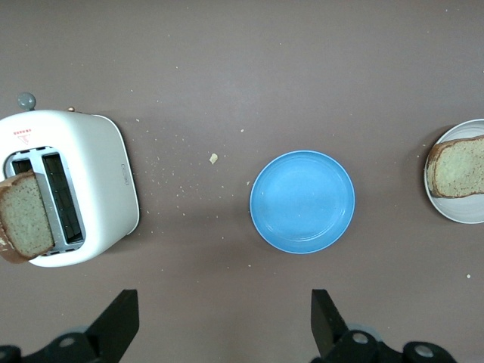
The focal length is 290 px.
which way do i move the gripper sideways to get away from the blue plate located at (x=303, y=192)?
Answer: left
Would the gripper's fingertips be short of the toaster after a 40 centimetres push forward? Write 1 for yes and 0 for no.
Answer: 0
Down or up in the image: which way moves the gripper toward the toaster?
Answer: up
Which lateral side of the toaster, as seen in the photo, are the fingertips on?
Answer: right
